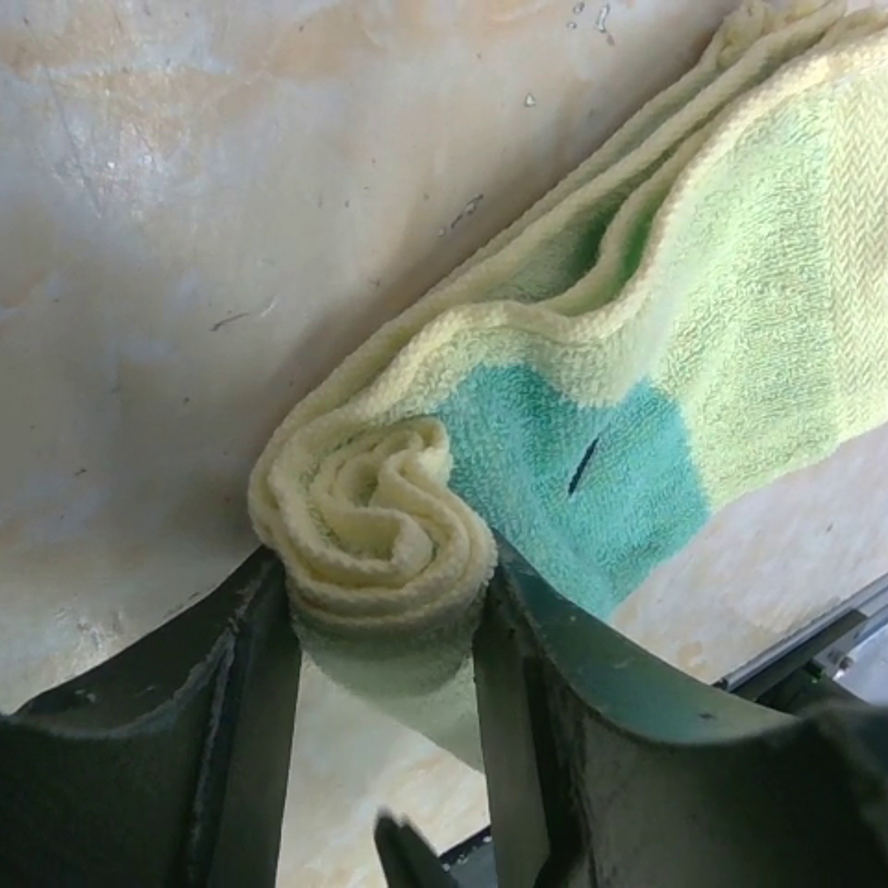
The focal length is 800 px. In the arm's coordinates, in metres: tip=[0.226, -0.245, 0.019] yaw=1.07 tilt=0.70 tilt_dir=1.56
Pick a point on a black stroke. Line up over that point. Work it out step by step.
Black stroke: at (585, 461)
Where the gripper would land: (343, 512)
Gap right in the picture ≈ 0.053 m
Gap up in the picture ≈ -0.001 m
Picture right, in the arm's axes = (cos(yaw), sin(yaw)) = (cos(1.07), sin(1.07)) = (0.480, 0.877)
Picture up, in the arm's axes = (-sin(yaw), cos(yaw)) = (-0.877, 0.480)
Move = gap right · picture right + gap up · picture up = 0.053 · (0.480, 0.877) + (-0.001) · (-0.877, 0.480) = (0.026, 0.046) m
New position = tip + move = (0.226, -0.245) + (0.026, 0.046) = (0.252, -0.199) m
Length of the move = √(0.026² + 0.046²) = 0.053 m
Lined up already (within 0.02 m)? 0.053 ≥ 0.02, so no
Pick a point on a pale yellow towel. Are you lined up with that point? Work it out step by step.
Pale yellow towel: at (715, 278)
Where the gripper would land: (343, 512)
Gap right in the picture ≈ 0.082 m
Gap up in the picture ≈ 0.036 m
Picture right, in the arm's axes = (cos(yaw), sin(yaw)) = (cos(1.07), sin(1.07)) = (0.480, 0.877)
Picture up, in the arm's axes = (-sin(yaw), cos(yaw)) = (-0.877, 0.480)
Move = gap right · picture right + gap up · picture up = 0.082 · (0.480, 0.877) + 0.036 · (-0.877, 0.480) = (0.008, 0.089) m
New position = tip + move = (0.226, -0.245) + (0.008, 0.089) = (0.234, -0.156) m
Length of the move = √(0.008² + 0.089²) = 0.089 m
Lined up (within 0.02 m)? 0.089 ≥ 0.02, so no
